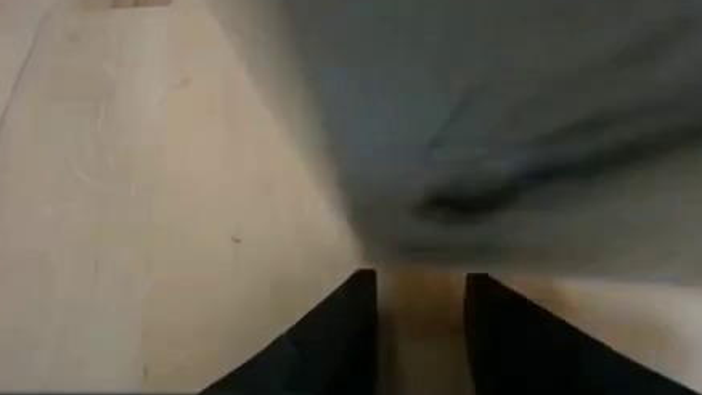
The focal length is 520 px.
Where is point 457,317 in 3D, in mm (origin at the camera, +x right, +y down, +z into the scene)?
(22, 24, 105)

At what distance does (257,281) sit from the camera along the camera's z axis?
112 mm

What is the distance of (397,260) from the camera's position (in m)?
0.113

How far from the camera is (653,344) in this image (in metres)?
0.100

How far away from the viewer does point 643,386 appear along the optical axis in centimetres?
5.9

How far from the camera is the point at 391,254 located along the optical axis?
113 mm

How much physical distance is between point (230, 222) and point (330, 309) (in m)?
0.044

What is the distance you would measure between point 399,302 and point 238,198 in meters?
0.045

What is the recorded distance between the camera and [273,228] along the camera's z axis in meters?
0.120

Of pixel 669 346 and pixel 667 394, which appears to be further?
pixel 669 346

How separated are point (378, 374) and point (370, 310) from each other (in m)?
0.017

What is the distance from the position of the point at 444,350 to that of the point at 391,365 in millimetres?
11

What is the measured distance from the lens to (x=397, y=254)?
0.113 metres

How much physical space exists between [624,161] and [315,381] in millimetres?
69

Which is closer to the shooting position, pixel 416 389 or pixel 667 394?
pixel 667 394

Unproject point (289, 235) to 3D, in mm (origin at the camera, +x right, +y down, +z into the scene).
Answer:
(-14, 9, 119)

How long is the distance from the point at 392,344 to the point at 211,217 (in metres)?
0.050

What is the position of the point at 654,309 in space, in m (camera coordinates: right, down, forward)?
(0.063, 0.023, 0.103)

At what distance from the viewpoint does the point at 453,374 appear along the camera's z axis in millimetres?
97

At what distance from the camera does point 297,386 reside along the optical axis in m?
0.062
